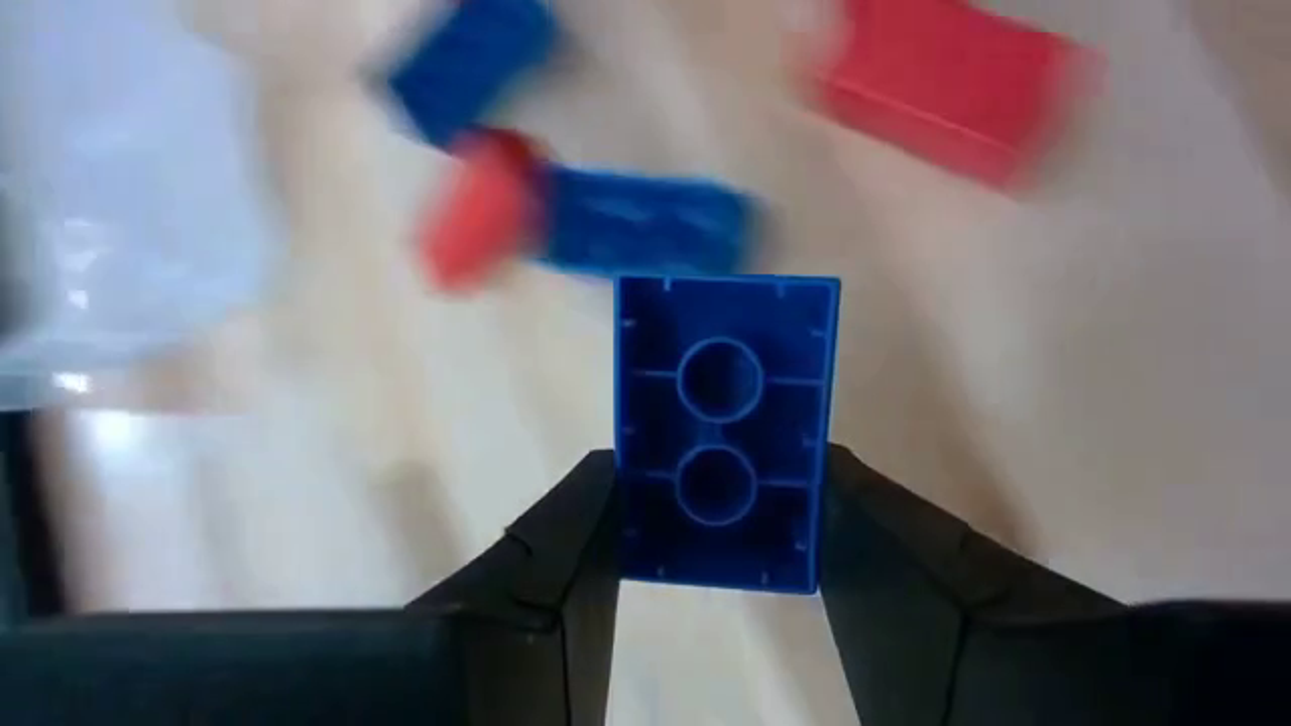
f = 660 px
will need to grip the small blue studded plastic block near [723, 339], how wide is it
A: 3 centimeters
B: 2 centimeters
A: 3 centimeters
Which one is deeper in the image, the small blue studded plastic block near [723, 339] or the red block near [949, 79]?
A: the small blue studded plastic block
B: the red block
B: the red block
How long is the small blue studded plastic block near [723, 339] physically?
A: 5 centimeters
B: 11 centimeters
C: 3 centimeters
D: 7 centimeters
A: 5 centimeters
